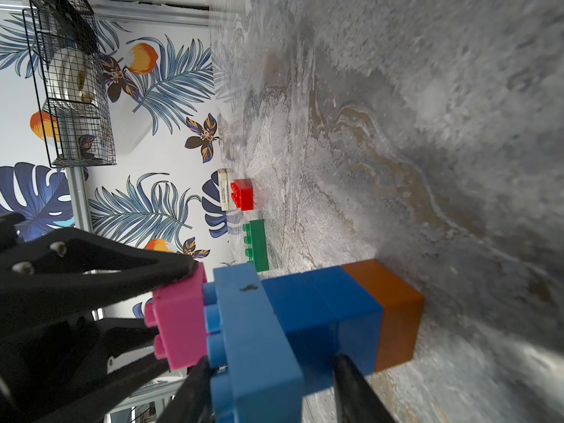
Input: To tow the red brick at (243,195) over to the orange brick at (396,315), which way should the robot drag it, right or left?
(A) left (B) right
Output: B
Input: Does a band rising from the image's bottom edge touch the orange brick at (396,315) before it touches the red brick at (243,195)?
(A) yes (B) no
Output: A
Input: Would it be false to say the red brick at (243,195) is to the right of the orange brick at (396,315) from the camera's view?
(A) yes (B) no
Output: A
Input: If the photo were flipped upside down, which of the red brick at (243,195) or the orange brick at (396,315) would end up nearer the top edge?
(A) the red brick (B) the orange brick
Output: B
